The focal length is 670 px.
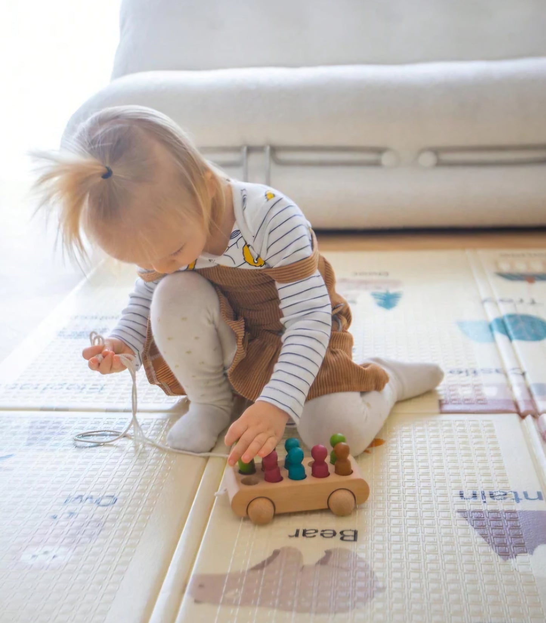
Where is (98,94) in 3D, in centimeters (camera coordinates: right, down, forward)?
(-42, -53, 162)

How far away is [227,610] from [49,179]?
435 millimetres

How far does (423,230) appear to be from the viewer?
5.47 feet

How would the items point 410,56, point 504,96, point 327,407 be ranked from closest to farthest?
point 327,407, point 504,96, point 410,56

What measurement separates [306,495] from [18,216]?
161 centimetres

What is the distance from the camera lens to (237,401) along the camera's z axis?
3.00 feet

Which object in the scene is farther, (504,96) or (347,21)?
(347,21)

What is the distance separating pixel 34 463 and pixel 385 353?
0.53 m

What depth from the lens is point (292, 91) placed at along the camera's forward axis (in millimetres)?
1524

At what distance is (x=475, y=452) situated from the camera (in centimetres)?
78

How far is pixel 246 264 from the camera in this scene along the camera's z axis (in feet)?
2.63

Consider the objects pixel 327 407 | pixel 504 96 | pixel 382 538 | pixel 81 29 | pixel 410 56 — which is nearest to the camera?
pixel 382 538

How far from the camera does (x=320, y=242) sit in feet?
5.23

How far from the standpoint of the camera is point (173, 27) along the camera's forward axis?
74.5 inches

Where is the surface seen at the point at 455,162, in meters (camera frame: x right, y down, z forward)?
(0.42, -0.34, 1.54)

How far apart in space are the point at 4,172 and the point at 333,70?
132cm

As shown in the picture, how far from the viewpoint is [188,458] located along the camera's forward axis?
80 cm

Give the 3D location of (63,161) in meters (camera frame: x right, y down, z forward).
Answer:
(-0.20, -0.15, 0.65)

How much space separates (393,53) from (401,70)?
32 centimetres

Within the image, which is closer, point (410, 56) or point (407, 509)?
point (407, 509)

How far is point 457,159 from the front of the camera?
1.53 m

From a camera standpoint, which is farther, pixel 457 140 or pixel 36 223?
pixel 36 223

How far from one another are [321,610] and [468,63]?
1.39 meters
